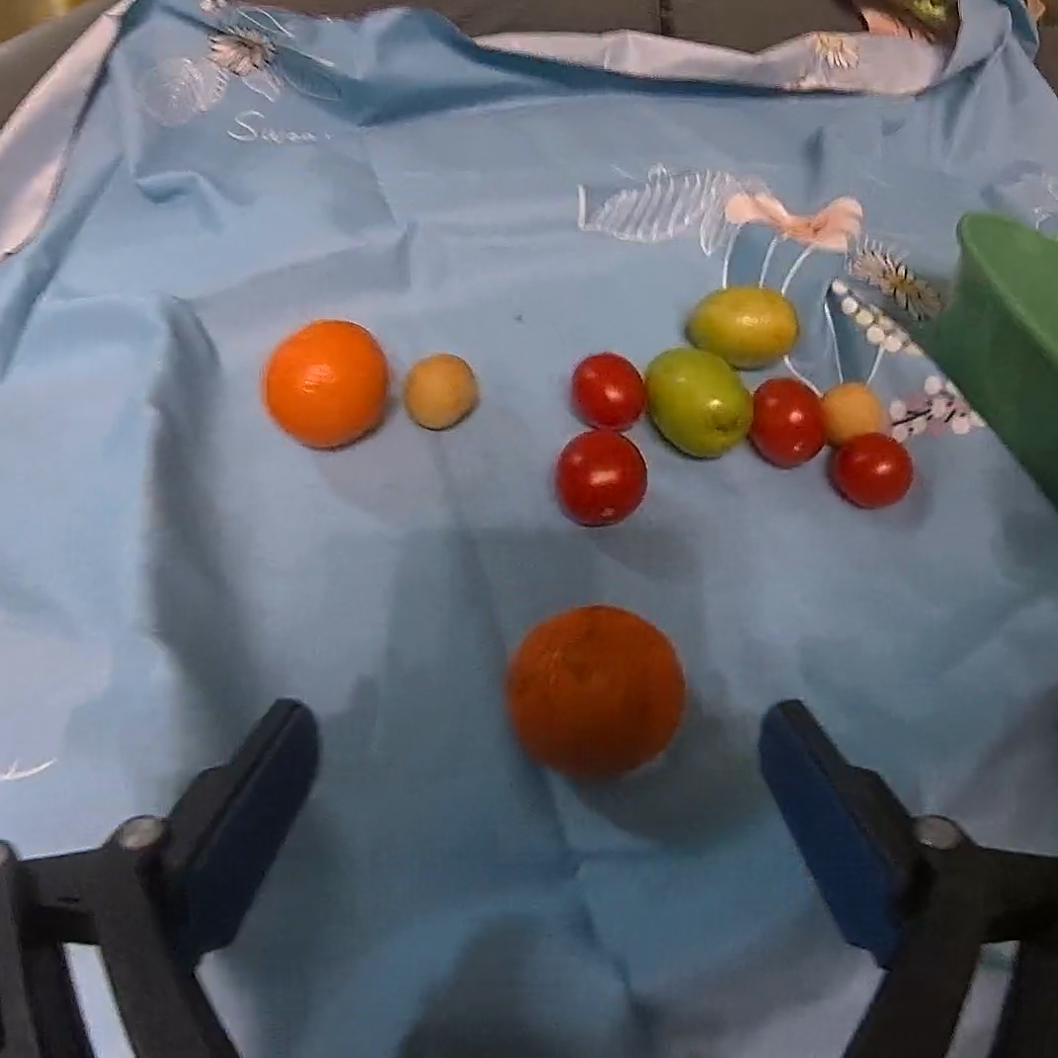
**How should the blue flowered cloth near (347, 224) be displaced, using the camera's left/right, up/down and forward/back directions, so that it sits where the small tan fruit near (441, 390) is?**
right 5.3 cm, down 9.0 cm, back 3.4 cm

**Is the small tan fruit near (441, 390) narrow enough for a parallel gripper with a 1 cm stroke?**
no

